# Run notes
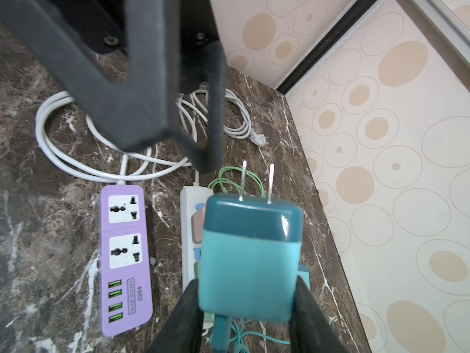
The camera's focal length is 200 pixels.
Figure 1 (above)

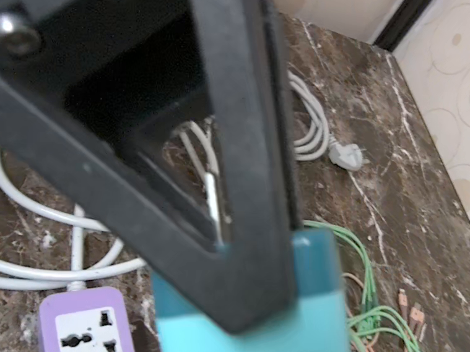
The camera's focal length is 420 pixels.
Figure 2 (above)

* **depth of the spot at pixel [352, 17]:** 76.9 cm
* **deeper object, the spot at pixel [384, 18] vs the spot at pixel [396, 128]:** the spot at pixel [384, 18]
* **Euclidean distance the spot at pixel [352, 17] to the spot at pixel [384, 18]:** 6.5 cm
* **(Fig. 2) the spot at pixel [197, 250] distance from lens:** 8.1 cm
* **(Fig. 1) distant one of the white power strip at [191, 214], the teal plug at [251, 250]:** the white power strip
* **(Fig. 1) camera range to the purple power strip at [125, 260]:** 24.3 cm
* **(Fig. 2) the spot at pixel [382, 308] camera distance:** 39.9 cm
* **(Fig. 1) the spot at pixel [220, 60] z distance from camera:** 13.1 cm
